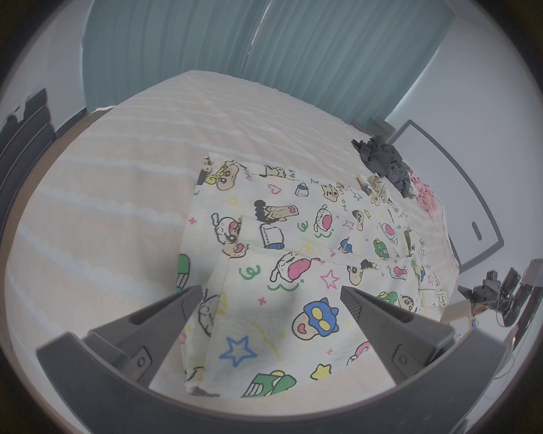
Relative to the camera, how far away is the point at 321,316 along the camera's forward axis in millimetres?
129

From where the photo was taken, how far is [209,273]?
124mm

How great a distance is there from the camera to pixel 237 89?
0.539 meters

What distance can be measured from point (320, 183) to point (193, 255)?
0.805 ft

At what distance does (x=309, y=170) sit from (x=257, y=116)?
25.0 centimetres

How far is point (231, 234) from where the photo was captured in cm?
15.5

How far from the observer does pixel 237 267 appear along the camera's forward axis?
5.28 inches

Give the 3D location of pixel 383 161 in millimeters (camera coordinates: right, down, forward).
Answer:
(526, -261, 555)

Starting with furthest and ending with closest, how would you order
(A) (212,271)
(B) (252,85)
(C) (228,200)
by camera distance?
(B) (252,85)
(C) (228,200)
(A) (212,271)

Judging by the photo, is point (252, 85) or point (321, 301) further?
point (252, 85)

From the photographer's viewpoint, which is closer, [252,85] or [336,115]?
[252,85]

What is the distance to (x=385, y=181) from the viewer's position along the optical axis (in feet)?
1.729

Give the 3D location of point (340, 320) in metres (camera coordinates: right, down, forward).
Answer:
(0.076, 0.115, 0.132)

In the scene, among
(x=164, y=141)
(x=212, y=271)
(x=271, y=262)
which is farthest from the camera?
(x=164, y=141)

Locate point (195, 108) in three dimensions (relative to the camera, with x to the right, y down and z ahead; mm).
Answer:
(-198, -284, 304)

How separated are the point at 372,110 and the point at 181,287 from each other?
2186 mm

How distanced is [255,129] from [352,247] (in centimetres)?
33.2

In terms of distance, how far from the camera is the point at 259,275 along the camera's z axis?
0.136m

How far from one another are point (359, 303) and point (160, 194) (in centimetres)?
21.8

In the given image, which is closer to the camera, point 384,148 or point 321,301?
point 321,301

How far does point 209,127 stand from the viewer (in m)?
0.269

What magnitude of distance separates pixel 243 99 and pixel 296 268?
598 millimetres

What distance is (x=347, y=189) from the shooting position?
30.1 cm
